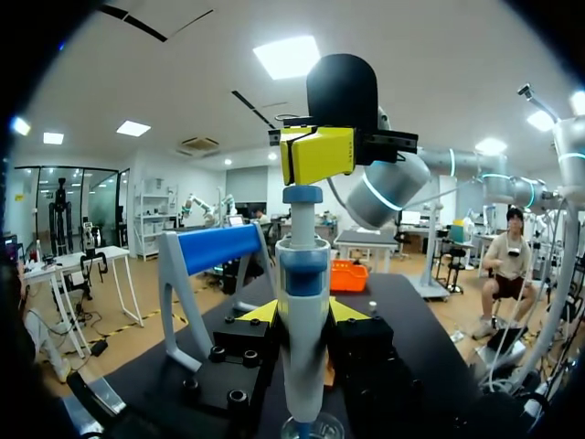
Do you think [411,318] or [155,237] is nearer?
[411,318]

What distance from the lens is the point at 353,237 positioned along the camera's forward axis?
232.0cm

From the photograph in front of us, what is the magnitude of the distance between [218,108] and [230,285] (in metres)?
2.562

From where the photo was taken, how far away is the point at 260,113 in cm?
265.9

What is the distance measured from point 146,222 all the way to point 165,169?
1.447m

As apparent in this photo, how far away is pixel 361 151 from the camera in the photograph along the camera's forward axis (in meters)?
0.150

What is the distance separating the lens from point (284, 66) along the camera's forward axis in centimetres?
144.4

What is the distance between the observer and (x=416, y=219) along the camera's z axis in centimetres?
486.0

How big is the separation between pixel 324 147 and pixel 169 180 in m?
5.415

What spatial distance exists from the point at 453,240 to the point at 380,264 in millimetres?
1693

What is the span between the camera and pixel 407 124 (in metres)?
2.691

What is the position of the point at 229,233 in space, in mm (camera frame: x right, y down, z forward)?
(-152, 10, 390)

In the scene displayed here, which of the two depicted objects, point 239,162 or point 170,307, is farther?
point 239,162

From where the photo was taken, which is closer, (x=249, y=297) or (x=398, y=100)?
(x=249, y=297)

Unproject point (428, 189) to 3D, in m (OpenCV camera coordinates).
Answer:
(3.792, -1.186, 4.883)

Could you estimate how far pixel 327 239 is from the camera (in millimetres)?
4194

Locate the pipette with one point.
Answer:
(303, 275)

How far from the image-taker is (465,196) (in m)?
4.447
